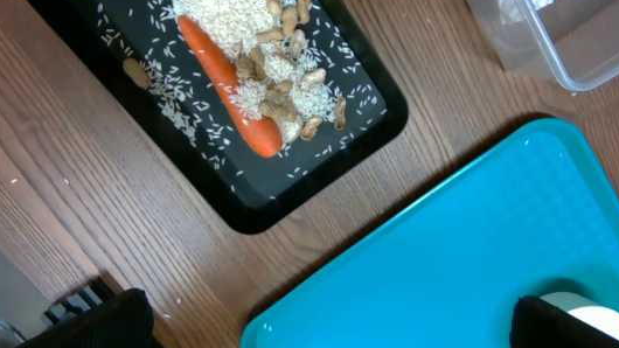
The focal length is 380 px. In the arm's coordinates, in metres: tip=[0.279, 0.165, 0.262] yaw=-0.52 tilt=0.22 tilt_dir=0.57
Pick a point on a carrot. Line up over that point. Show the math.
Carrot: at (259, 132)
Where the gripper would land: (302, 139)
Error right in the image ~ -0.038 m
Error up in the image ~ 0.010 m
Image right, in the arm's axes = (cos(yaw), sin(yaw)) = (cos(-0.52), sin(-0.52)) = (0.868, -0.497)
Image up, in the arm's axes = (-sin(yaw), cos(yaw)) = (0.497, 0.868)
Move = error right * image right + error up * image up = -0.038 * (0.868, -0.497) + 0.010 * (0.497, 0.868) = (-0.028, 0.028) m
Goal = tip + move = (0.279, 0.165) + (-0.028, 0.028) = (0.251, 0.193) m
Length of the move = sqrt((-0.028)**2 + 0.028**2) = 0.040 m
Lined up before the move (within 0.02 m)? 0.040 >= 0.02, so no
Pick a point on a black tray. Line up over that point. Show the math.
Black tray: at (252, 197)
Where the gripper would land: (302, 139)
Error right in the image ~ -0.049 m
Error up in the image ~ -0.058 m
Image right, in the arm's axes = (cos(yaw), sin(yaw)) = (cos(-0.52), sin(-0.52)) = (0.868, -0.497)
Image up, in the arm's axes = (-sin(yaw), cos(yaw)) = (0.497, 0.868)
Move = error right * image right + error up * image up = -0.049 * (0.868, -0.497) + (-0.058) * (0.497, 0.868) = (-0.071, -0.026) m
Goal = tip + move = (0.279, 0.165) + (-0.071, -0.026) = (0.208, 0.139) m
Length of the move = sqrt((-0.071)**2 + (-0.026)**2) = 0.076 m
Lined up before the move (within 0.02 m)? 0.076 >= 0.02, so no
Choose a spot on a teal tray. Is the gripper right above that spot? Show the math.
Teal tray: at (520, 231)
Where the gripper would land: (302, 139)
Error right in the image ~ 0.228 m
Error up in the image ~ -0.100 m
Image right, in the arm's axes = (cos(yaw), sin(yaw)) = (cos(-0.52), sin(-0.52)) = (0.868, -0.497)
Image up, in the arm's axes = (-sin(yaw), cos(yaw)) = (0.497, 0.868)
Move = error right * image right + error up * image up = 0.228 * (0.868, -0.497) + (-0.100) * (0.497, 0.868) = (0.148, -0.200) m
Goal = tip + move = (0.279, 0.165) + (0.148, -0.200) = (0.427, -0.035) m
Length of the move = sqrt(0.148**2 + (-0.200)**2) = 0.249 m
Lined up (within 0.02 m)? 0.249 >= 0.02, so no
